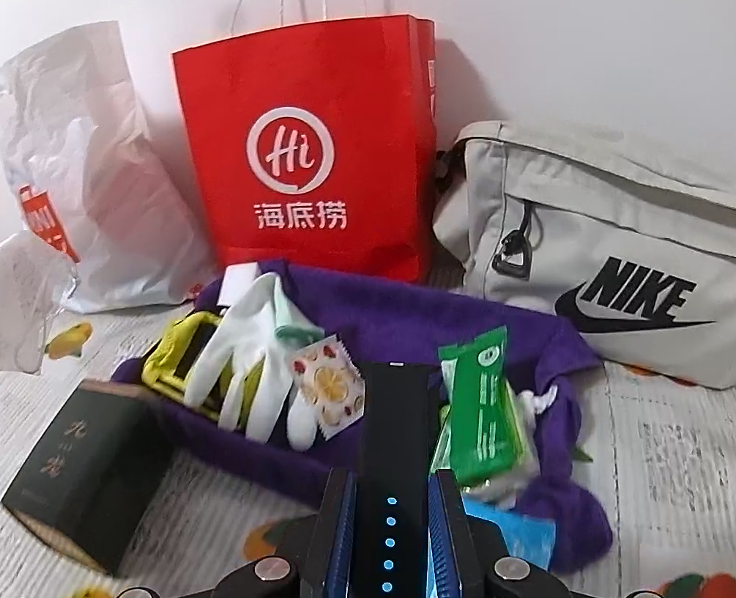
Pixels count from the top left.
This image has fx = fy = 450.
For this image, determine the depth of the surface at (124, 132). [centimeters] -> 39.9 centimeters.
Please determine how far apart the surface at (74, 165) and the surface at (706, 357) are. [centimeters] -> 60.7 centimeters.
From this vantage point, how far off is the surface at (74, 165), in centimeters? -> 36.1 centimeters.
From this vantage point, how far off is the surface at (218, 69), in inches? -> 14.4 inches.
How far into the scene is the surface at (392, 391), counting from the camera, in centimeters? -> 14.3 centimeters.
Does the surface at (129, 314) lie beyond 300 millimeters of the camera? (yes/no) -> Yes.
